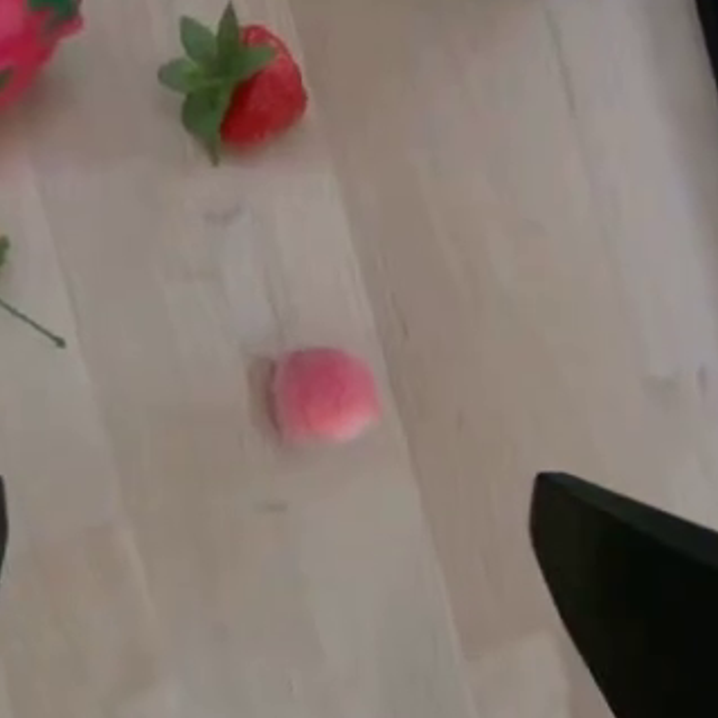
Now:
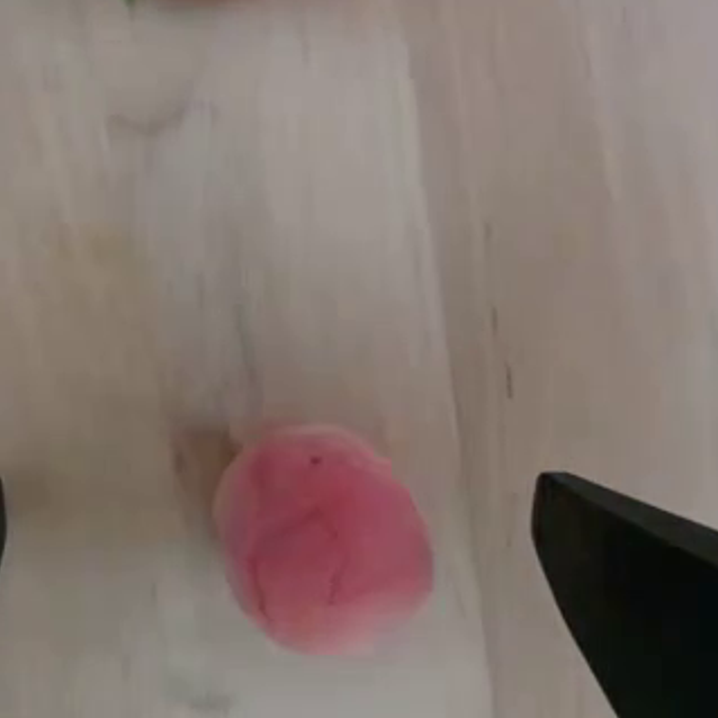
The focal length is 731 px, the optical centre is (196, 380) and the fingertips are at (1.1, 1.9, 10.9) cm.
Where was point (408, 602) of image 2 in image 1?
[371, 408]
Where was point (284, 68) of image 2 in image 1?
[282, 190]
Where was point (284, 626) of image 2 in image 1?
[317, 426]
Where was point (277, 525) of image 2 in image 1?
[307, 382]
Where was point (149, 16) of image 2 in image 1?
[219, 168]
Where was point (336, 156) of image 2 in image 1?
[310, 228]
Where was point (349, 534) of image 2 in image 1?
[341, 379]
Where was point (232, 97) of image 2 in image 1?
[260, 204]
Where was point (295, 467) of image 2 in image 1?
[311, 357]
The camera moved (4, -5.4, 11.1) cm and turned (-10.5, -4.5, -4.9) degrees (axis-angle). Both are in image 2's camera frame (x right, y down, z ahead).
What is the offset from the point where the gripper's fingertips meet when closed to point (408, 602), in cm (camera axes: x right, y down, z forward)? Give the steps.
Same point in image 1: (371, 408)
Lens distortion: small
With the camera's turn undone = (371, 408) rotated by (10.5, 4.5, 4.9) degrees = (437, 290)
Disparity in y = 290 − 602 = -312 px
Pixels from centre = 290 − 380 = -90 px
Depth = (focal length × move down − pixels from centre × move ahead) / disparity = (731 × (-5.4) − (-90) × 11.1) / (-312) = (-3947.4 − (-999)) / (-312) = -2948.4 / (-312) = 9.5 cm
Right of the camera = (x − centre x) × depth / focal length = (408 − 196) × 9.5 / 731 = 2.8 cm
Down from the camera = (y − centre y) × depth / focal length = (602 − 380) × 9.5 / 731 = 2.9 cm
From the fingertips = (right, down, depth) − fingertips = (2.8, 2.9, 9.5) − (1.1, 1.9, 10.9) = (1.7, 1.0, -1.4) cm
Is that point where the fingertips would close? yes
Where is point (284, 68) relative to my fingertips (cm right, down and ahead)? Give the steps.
Same point in image 1: (282, 190)
Lens distortion: small
With the camera's turn undone = (282, 190) rotated by (10.5, 4.5, 4.9) degrees = (372, 46)
Disparity in x = 372 − 284 = 88 px
Pixels from centre = 372 − 196 = 176 px
Depth = (focal length × move right − pixels from centre × move ahead) / disparity = (731 × 4 − 176 × 11.1) / 88 = (2924 − 1953.6) / 88 = 970.4 / 88 = 11.0 cm
Right of the camera = (x − centre x) × depth / focal length = (284 − 196) × 11.0 / 731 = 1.3 cm
Down from the camera = (y − centre y) × depth / focal length = (68 − 380) × 11.0 / 731 = -4.7 cm
From the fingertips = (right, down, depth) − fingertips = (1.3, -4.7, 11.0) − (1.1, 1.9, 10.9) = (0.2, -6.6, 0.1) cm
Is that point where the fingertips would close? no
